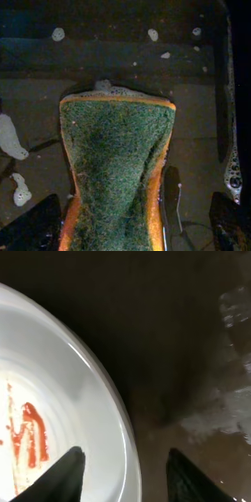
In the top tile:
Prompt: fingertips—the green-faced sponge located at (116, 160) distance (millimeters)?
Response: The fingertips are 21 millimeters from the green-faced sponge located at (116, 160).

